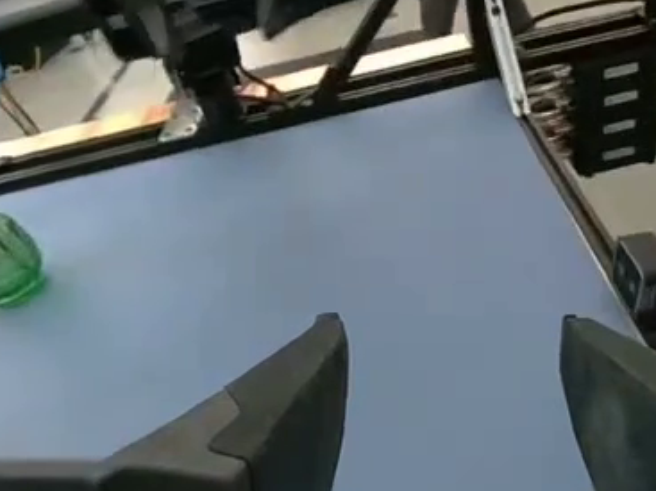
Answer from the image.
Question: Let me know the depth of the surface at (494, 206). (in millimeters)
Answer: 538 millimeters

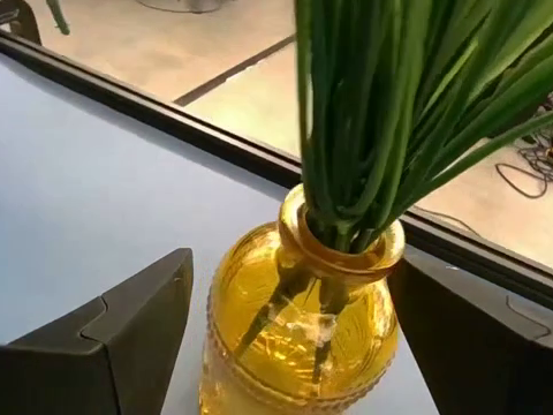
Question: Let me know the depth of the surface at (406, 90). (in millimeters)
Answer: 65 millimeters

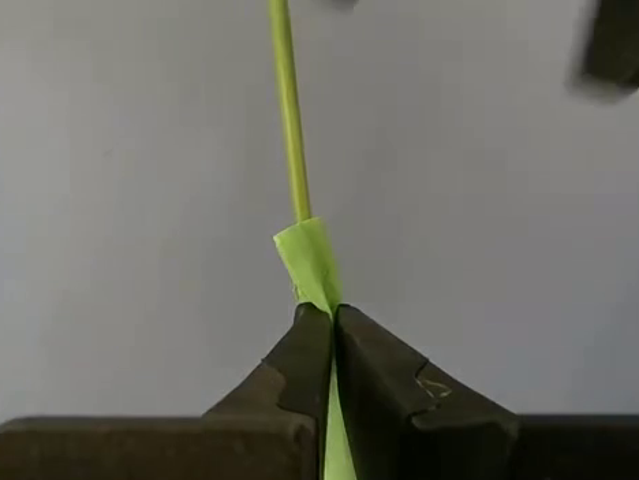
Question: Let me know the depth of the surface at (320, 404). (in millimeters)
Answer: 61 millimeters

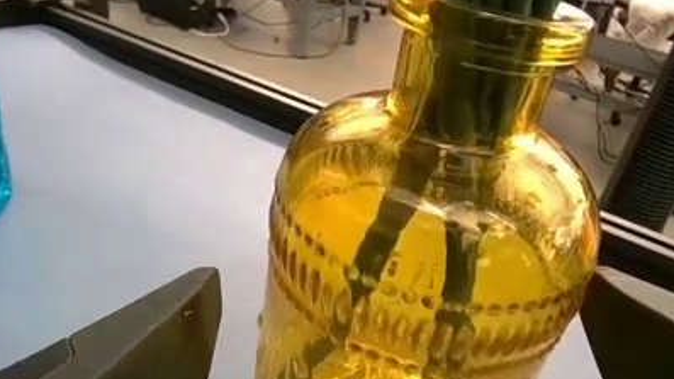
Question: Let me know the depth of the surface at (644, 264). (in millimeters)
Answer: 247 millimeters

